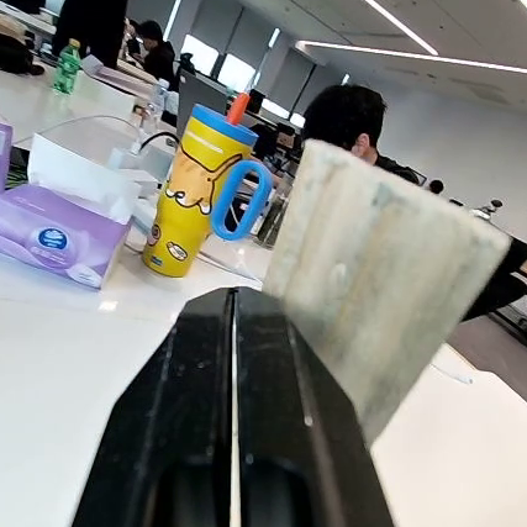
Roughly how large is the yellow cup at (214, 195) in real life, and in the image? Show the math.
Actual span ≈ 20.1 cm
Endpoints: (184, 276), (241, 126)
Span in the image = √((241 - 184)² + (276 - 126)²) = 160 px
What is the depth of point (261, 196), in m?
0.421
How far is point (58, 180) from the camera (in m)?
0.385
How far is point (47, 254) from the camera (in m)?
0.371
